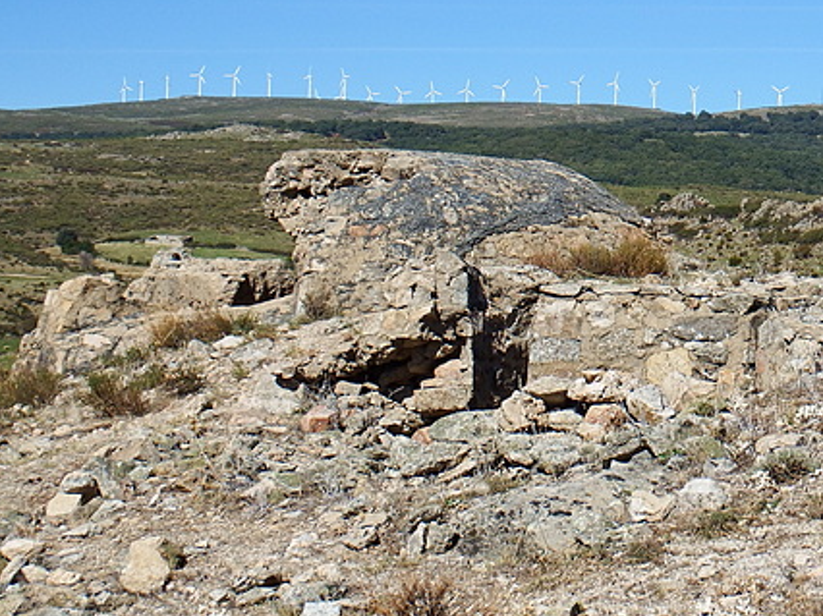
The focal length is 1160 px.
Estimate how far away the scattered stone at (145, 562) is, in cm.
571.1
